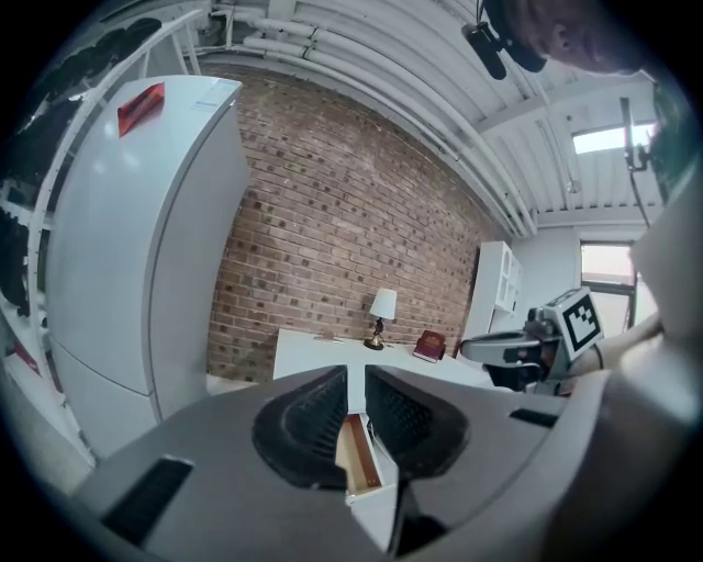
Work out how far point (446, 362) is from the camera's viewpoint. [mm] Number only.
993
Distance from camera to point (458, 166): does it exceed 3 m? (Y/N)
N
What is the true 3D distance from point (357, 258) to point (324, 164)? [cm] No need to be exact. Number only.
64
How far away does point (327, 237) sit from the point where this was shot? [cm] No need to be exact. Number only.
97
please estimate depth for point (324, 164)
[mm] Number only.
917
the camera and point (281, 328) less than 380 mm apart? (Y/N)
N
